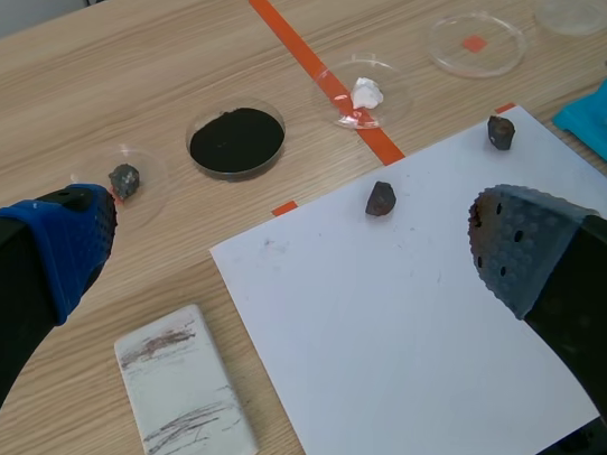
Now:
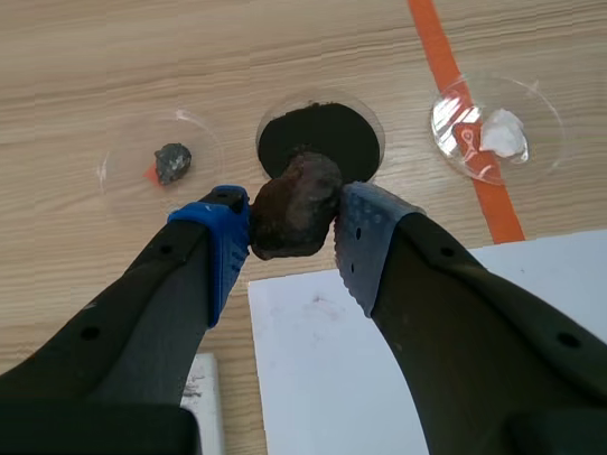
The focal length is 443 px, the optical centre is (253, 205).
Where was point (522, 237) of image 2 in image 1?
[403, 155]
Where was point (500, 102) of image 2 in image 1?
[357, 75]
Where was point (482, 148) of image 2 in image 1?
[355, 107]
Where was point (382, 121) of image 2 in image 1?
[279, 110]
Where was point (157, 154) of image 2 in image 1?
[110, 175]
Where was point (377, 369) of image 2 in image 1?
[328, 275]
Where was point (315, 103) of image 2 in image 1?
[225, 112]
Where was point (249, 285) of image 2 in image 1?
[211, 250]
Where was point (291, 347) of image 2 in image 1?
[258, 282]
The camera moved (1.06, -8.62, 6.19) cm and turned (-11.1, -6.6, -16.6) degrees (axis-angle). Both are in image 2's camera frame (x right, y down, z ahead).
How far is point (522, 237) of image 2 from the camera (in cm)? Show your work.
Match in image 1: (403, 155)
Lens distortion: small
With the camera's turn undone = (403, 155) rotated by (11.1, 6.6, 16.6) degrees = (490, 119)
Shift in y = 119 - 237 = -118 px
Pixels from centre = 119 - 205 = -86 px
Depth = (focal length * move down - pixels from centre * move ahead) / shift = (443 * (-8.62) - (-86) * 6.19) / (-118) = (-3818.66 - (-532.34)) / (-118) = -3286.32 / (-118) = 27.9 cm
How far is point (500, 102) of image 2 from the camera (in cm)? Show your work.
Match in image 1: (357, 75)
Lens distortion: small
With the camera's turn undone = (357, 75) rotated by (11.1, 6.6, 16.6) degrees = (473, 17)
Shift in y = 17 - 102 = -85 px
Pixels from centre = 17 - 205 = -188 px
Depth = (focal length * move down - pixels from centre * move ahead) / shift = (443 * (-8.62) - (-188) * 6.19) / (-85) = (-3818.66 - (-1163.72)) / (-85) = -2654.94 / (-85) = 31.2 cm
